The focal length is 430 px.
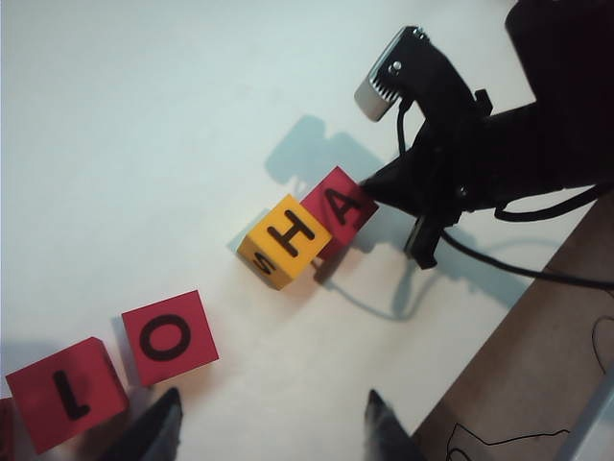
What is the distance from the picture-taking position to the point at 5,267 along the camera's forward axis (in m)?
0.316

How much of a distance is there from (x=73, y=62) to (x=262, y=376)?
0.309 metres

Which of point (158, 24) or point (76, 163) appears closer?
point (76, 163)

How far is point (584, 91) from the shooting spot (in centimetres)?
21.1

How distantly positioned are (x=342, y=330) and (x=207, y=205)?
0.526 ft

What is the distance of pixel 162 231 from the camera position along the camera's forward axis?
1.172ft

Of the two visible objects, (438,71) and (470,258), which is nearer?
(438,71)

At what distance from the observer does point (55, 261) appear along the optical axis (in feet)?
1.073

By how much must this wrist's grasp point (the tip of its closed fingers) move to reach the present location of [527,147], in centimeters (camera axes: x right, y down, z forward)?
(13.5, -8.8, 16.4)

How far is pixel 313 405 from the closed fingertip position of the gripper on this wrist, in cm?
28.0

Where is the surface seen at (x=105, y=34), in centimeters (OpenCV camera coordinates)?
(-18.8, -17.6, 39.1)

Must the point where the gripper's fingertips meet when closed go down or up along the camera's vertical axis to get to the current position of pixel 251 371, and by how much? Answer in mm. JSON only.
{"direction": "down", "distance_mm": 73}

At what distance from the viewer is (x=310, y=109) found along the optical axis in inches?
17.15

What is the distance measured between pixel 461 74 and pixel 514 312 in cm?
102.6

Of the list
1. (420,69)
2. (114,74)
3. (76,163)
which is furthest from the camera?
(114,74)

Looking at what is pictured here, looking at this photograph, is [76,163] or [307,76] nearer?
[76,163]

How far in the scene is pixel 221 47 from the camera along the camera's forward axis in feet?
1.390

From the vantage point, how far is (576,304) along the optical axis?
1413 millimetres

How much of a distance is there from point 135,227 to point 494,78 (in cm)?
44.3

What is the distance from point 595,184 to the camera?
25.4cm

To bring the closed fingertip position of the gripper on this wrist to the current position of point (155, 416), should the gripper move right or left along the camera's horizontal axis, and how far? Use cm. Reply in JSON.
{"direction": "left", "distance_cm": 2.1}

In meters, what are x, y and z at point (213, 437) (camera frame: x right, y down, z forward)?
(-0.076, 0.153, 0.326)

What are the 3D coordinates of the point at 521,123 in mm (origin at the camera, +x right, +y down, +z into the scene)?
(124, -65, 263)

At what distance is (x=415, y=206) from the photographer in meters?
0.322

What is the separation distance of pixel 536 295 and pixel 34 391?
1.420 metres

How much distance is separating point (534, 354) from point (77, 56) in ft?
4.513

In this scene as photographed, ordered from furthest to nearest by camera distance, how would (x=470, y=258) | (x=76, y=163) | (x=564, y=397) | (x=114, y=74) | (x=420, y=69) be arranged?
1. (x=564, y=397)
2. (x=470, y=258)
3. (x=114, y=74)
4. (x=76, y=163)
5. (x=420, y=69)
